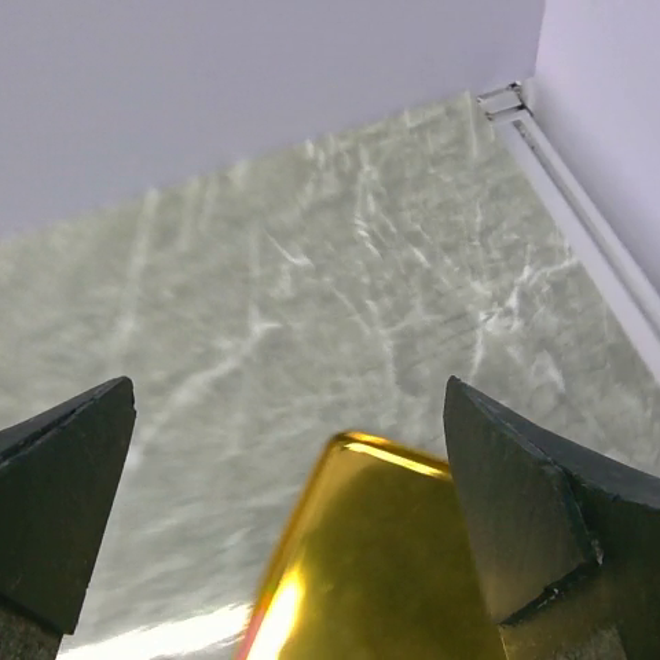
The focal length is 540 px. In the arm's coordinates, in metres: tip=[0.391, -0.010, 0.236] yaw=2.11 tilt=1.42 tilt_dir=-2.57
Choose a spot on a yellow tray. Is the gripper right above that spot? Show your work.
Yellow tray: at (371, 578)
Going straight down, the gripper lands at: (374, 537)
Offset right in the picture ≈ -0.004 m
Offset up in the picture ≈ -0.023 m
Picture right, in the arm's axes = (cos(yaw), sin(yaw)) = (cos(2.11), sin(2.11)) = (-0.513, 0.858)
Picture up, in the arm's axes = (-sin(yaw), cos(yaw)) = (-0.858, -0.513)
Move = offset right × picture right + offset up × picture up = -0.004 × (-0.513, 0.858) + (-0.023) × (-0.858, -0.513) = (0.022, 0.008) m
Goal = tip + move = (0.391, -0.010) + (0.022, 0.008) = (0.413, -0.002) m
Length of the move = √(0.022² + 0.008²) = 0.023 m
Lined up (within 0.02 m)? 0.023 ≥ 0.02, so no
